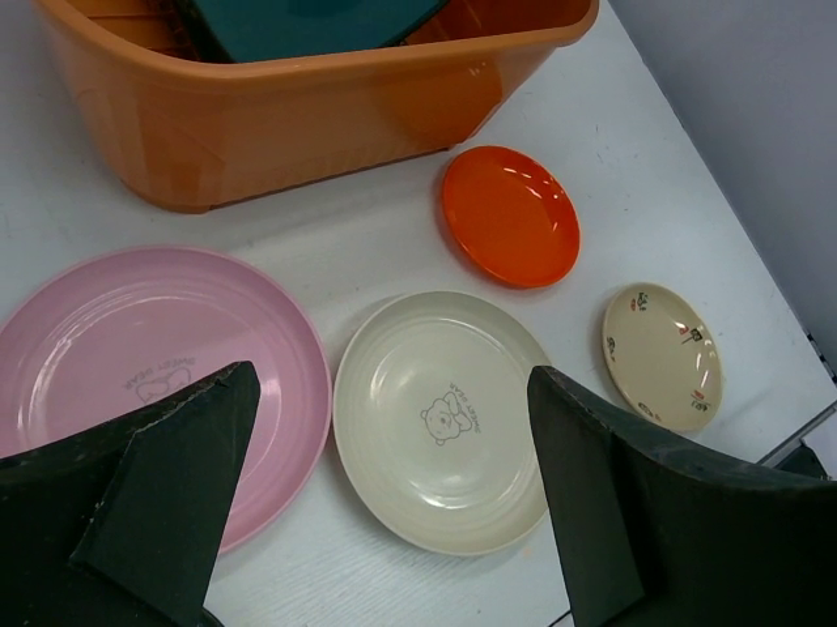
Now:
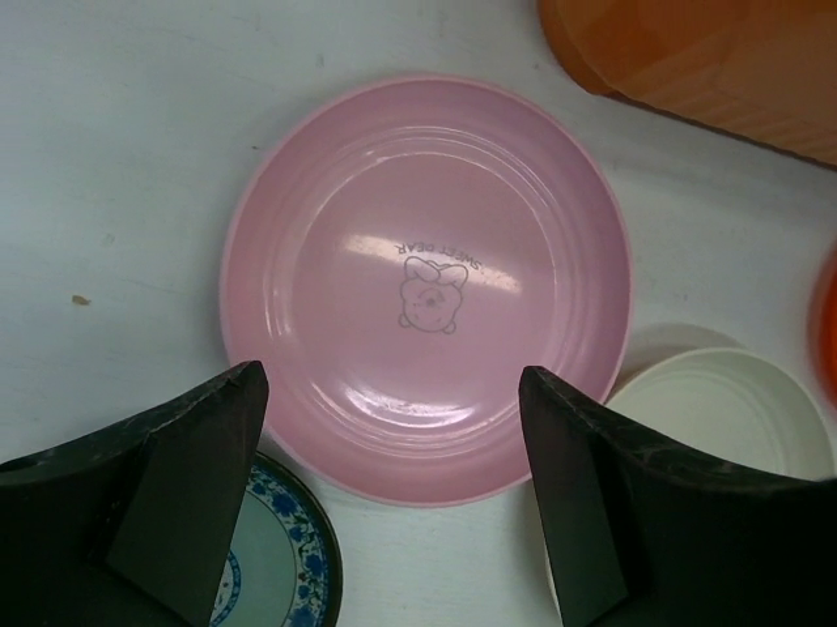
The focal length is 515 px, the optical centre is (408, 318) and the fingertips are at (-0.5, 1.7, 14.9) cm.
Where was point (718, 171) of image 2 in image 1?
[324, 205]
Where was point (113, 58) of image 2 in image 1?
out of view
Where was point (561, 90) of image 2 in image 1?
[184, 222]
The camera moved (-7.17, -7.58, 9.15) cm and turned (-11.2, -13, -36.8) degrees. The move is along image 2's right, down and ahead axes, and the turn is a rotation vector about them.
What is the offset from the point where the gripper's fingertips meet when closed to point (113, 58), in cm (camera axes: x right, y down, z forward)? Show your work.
Match in image 1: out of view, so can't triangulate
Estimated depth ≈ 21.6 cm
Right of the camera ≈ -12.6 cm
Down from the camera ≈ -11.1 cm
Offset = (right, down, depth) - fingertips = (-12.6, -11.1, 21.6) - (-0.5, 1.7, 14.9) = (-12.1, -12.8, 6.7) cm
Between the fingers? no
